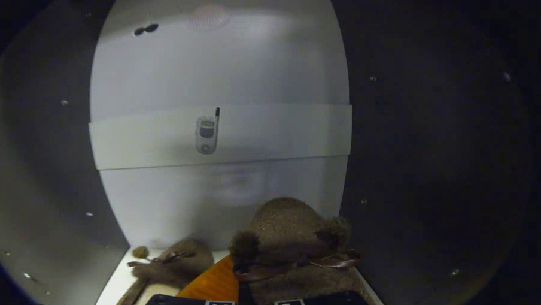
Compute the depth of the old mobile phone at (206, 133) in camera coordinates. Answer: That's 0.217 metres.
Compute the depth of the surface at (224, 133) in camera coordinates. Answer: That's 0.222 metres.
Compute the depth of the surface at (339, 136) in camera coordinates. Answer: That's 0.249 metres.
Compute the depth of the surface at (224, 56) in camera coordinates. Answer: That's 0.202 metres.
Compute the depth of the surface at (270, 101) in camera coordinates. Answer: That's 0.225 metres.
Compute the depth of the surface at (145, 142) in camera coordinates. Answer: That's 0.202 metres.
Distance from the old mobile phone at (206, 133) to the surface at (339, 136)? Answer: They're about 0.168 metres apart.
